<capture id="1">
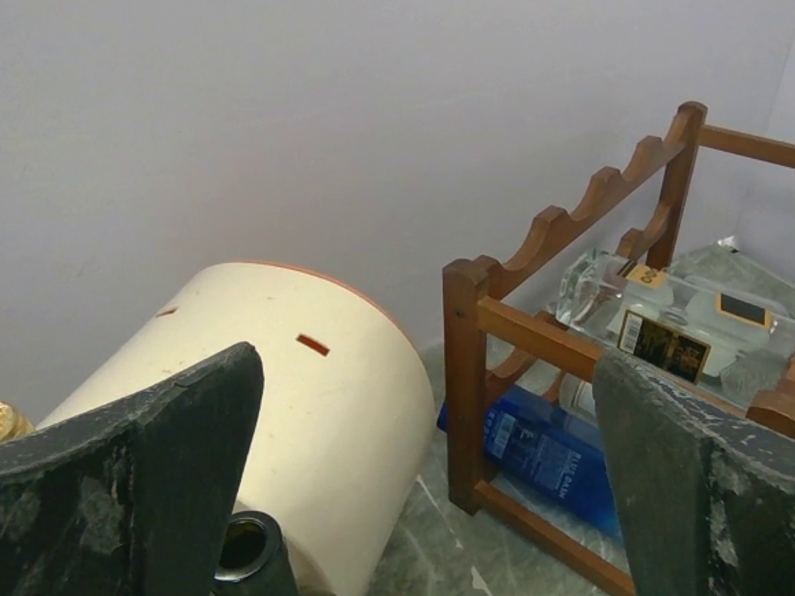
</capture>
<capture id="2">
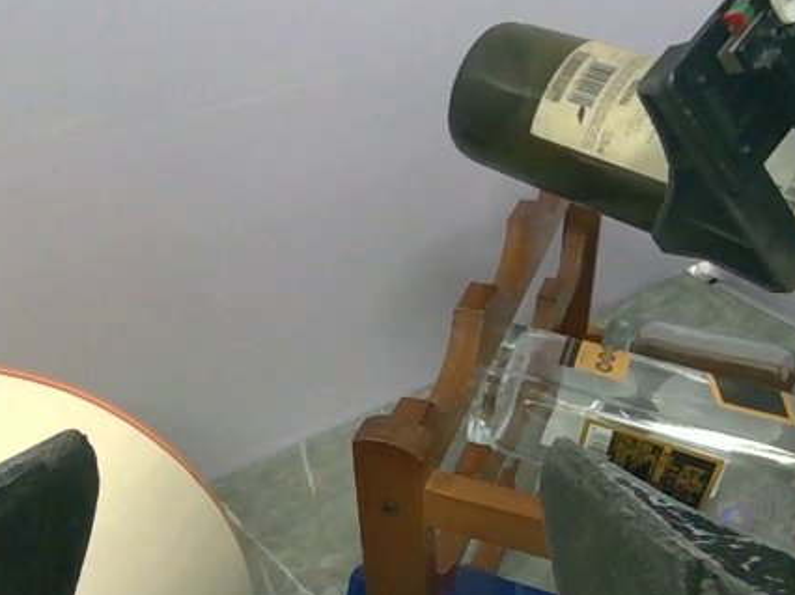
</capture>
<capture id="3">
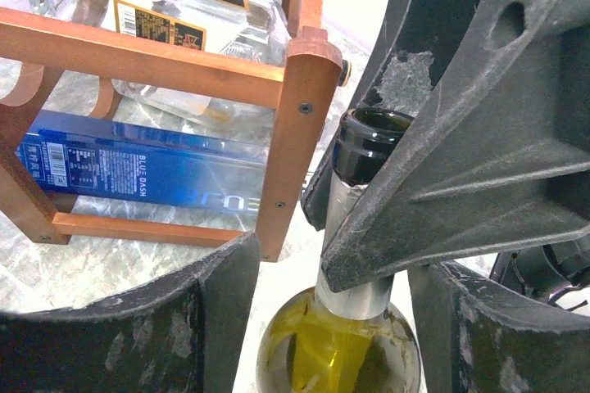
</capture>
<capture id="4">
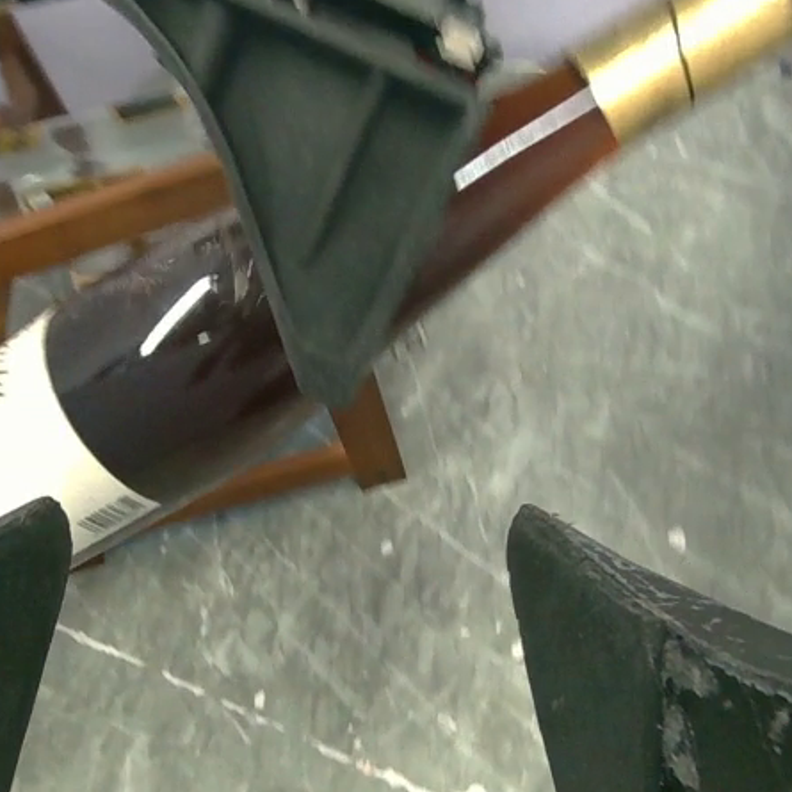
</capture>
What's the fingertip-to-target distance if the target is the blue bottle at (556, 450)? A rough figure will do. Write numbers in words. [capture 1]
thirty-eight centimetres
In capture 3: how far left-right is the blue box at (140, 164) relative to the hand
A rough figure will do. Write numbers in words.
left by eighteen centimetres
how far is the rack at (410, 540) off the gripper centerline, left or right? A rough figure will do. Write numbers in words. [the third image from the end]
right by three centimetres
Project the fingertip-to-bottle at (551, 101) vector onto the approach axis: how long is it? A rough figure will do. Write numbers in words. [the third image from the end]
twenty-four centimetres
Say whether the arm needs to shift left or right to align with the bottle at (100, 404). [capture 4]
left
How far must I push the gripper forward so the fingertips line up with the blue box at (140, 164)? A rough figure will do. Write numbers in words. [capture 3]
fourteen centimetres
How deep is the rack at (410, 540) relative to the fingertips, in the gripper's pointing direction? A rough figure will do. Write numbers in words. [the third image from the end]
seven centimetres
